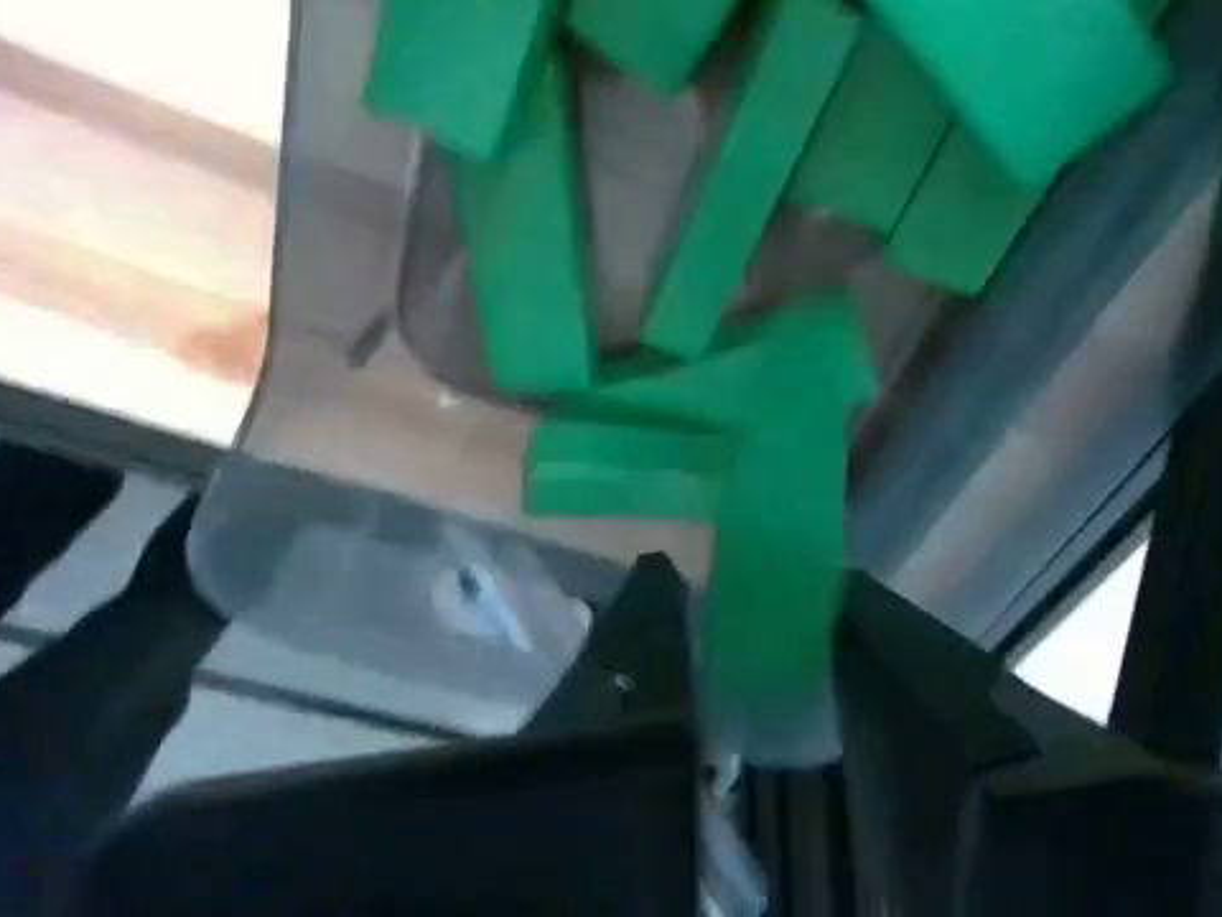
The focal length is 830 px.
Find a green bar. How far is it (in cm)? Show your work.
Position in the image: (456, 59)
Endpoints: (375, 45), (528, 84)
Span in the image = sqrt((528 - 375)^2 + (84 - 45)^2) = 158 px
Real span: about 2.4 cm
Depth = focal length * real span / span in the image = 830 * 2.4 / 158 = 12.6 cm
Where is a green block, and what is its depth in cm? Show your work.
Position in the image: (790, 80)
Endpoints: (712, 161), (783, 190)
Span in the image = sqrt((783 - 712)^2 + (190 - 161)^2) = 77 px
Real span: about 1.4 cm
Depth = focal length * real span / span in the image = 830 * 1.4 / 77 = 15.1 cm
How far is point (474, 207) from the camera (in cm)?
15.7
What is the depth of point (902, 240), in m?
0.172
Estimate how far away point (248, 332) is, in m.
0.211
